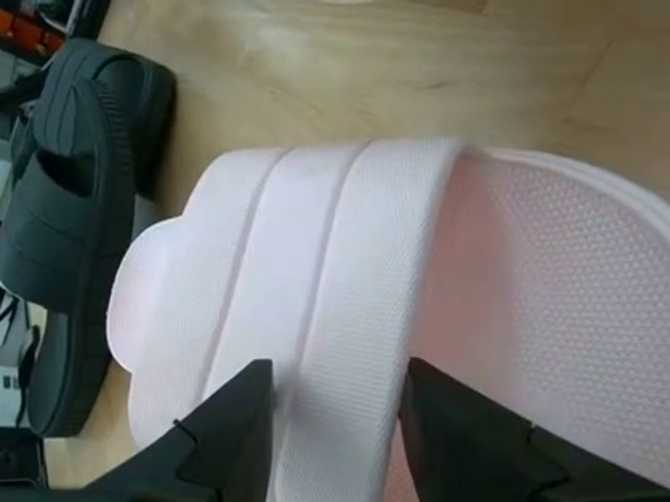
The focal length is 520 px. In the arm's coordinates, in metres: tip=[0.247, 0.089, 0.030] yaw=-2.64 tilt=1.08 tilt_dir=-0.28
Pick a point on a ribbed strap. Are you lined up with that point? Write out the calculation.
Ribbed strap: pixel (348, 255)
Where the gripper would land, going straight down: (333, 379)
Error right in the image ~ 0.013 m
Error up in the image ~ 0.023 m
Image right, in the arm's axes = (cos(yaw), sin(yaw)) = (cos(-2.64), sin(-2.64)) = (-0.877, -0.481)
Image up, in the arm's axes = (-sin(yaw), cos(yaw)) = (0.481, -0.877)
Move = error right * image right + error up * image up = 0.013 * (-0.877, -0.481) + 0.023 * (0.481, -0.877) = (0.000, -0.026) m
Goal = tip + move = (0.247, 0.089) + (0.000, -0.026) = (0.247, 0.063) m
Length of the move = sqrt(0.000**2 + (-0.026)**2) = 0.026 m
Lined up (within 0.02 m)? 0.026 >= 0.02, so no
